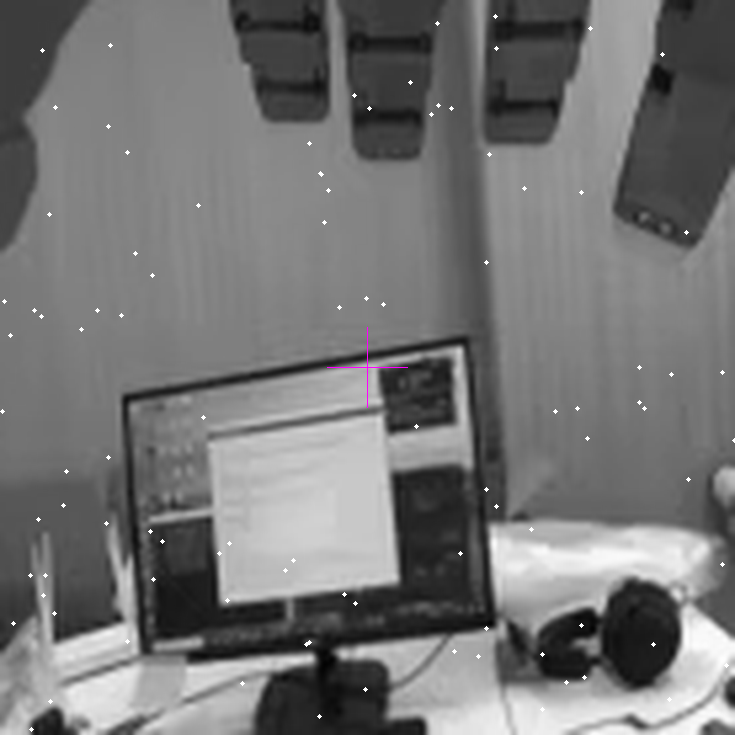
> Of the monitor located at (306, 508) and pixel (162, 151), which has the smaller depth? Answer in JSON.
{"estimate": "monitor located at (306, 508)"}
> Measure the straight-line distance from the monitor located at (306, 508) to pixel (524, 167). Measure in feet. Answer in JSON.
{"estimate_ft": 6}
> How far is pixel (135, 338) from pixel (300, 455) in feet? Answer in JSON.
{"estimate_ft": 6}
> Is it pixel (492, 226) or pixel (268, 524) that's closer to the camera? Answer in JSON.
{"estimate": "pixel (268, 524)"}
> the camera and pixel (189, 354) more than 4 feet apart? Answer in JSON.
{"estimate": true}
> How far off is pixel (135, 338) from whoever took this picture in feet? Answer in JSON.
{"estimate_ft": 9}
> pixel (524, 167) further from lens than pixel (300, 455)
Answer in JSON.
{"estimate": true}
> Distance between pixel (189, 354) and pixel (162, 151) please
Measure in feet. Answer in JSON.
{"estimate_ft": 2}
